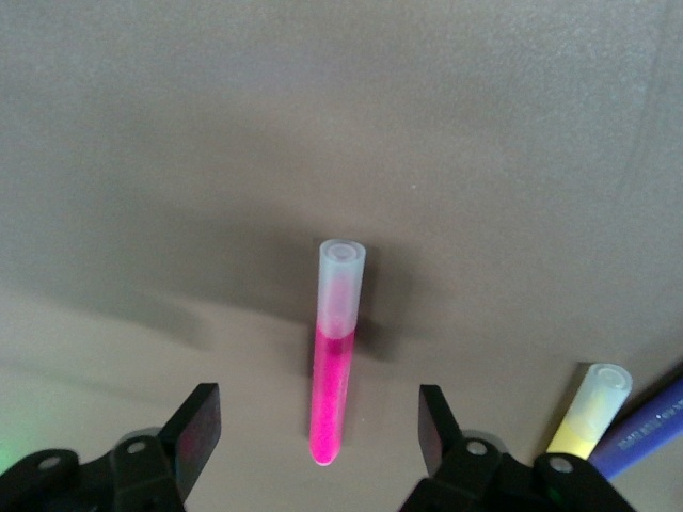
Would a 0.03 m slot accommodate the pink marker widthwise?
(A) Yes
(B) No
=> (A)
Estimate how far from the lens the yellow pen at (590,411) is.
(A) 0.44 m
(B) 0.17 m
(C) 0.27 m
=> (B)
